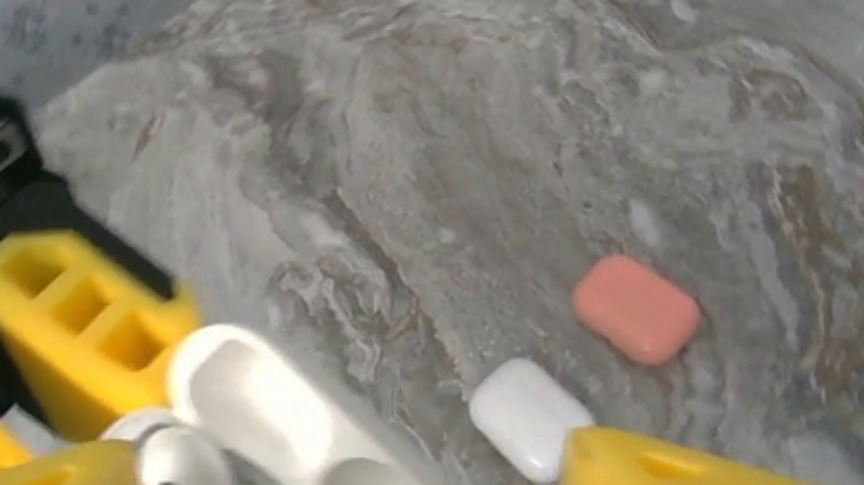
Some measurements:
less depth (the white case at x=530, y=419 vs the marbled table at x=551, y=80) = white case
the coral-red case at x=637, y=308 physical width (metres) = 0.06
